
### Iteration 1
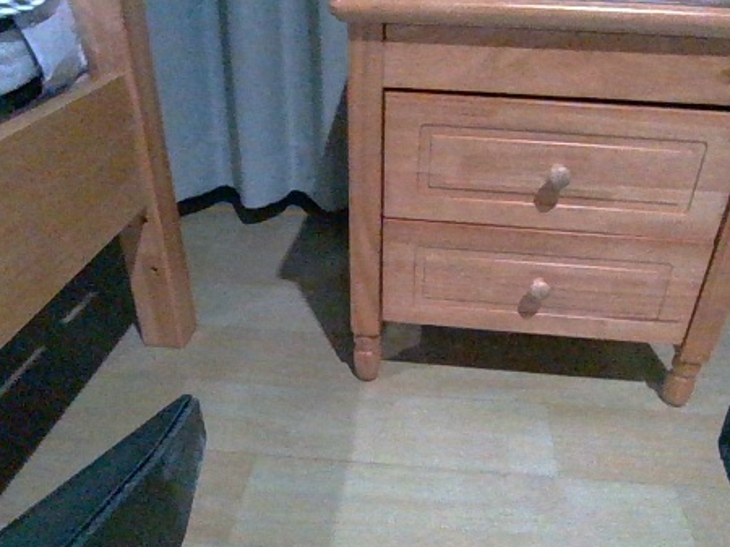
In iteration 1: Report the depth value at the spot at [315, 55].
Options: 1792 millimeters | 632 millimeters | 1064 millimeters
1064 millimeters
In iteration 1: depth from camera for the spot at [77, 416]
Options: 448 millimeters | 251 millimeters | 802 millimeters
802 millimeters

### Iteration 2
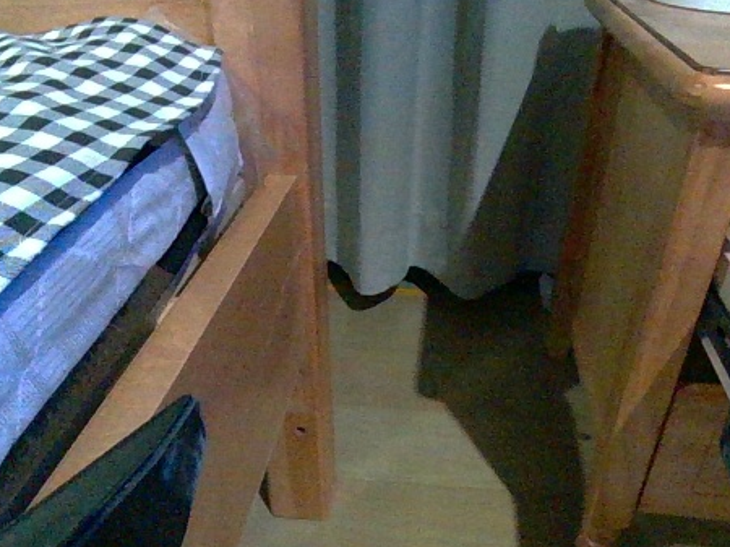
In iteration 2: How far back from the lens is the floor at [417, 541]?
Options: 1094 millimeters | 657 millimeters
657 millimeters
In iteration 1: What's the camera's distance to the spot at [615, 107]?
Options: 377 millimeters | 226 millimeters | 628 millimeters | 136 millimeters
628 millimeters

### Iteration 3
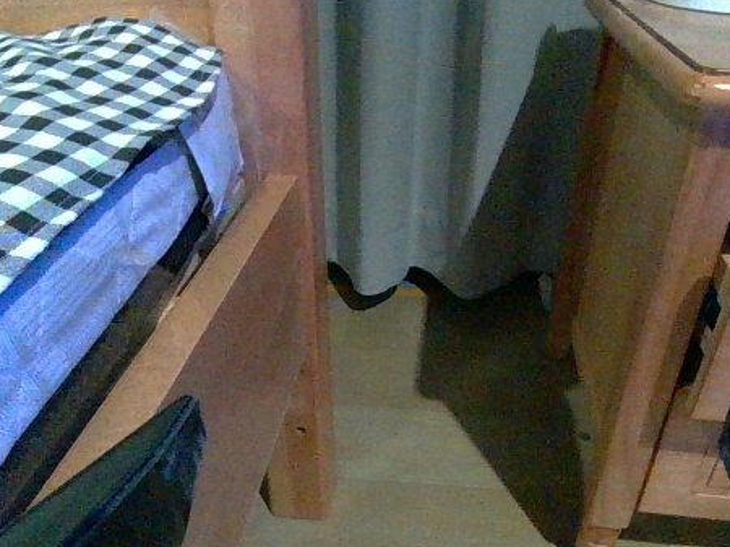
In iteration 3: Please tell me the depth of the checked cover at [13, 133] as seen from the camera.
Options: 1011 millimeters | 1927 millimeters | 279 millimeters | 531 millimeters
279 millimeters
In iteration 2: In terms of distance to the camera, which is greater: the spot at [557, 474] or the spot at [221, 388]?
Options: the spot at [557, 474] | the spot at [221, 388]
the spot at [557, 474]
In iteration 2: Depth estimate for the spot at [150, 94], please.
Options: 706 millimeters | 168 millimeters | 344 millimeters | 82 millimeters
344 millimeters
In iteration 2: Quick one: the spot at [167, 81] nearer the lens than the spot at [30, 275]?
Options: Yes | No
No
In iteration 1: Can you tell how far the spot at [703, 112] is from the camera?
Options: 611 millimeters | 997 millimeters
611 millimeters
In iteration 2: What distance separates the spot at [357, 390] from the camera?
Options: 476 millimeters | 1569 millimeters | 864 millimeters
864 millimeters
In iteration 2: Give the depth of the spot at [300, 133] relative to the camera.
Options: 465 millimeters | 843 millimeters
465 millimeters
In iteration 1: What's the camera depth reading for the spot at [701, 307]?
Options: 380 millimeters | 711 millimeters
711 millimeters
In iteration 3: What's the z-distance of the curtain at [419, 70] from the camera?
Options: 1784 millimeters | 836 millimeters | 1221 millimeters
836 millimeters
